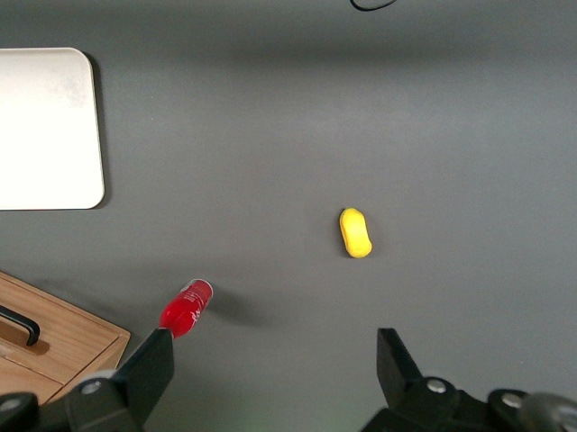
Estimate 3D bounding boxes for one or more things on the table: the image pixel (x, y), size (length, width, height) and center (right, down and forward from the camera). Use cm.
1. yellow toy: [352, 222]; [8.2, 4.1, 5.5]; [11.0, 2.7, 59.2] cm

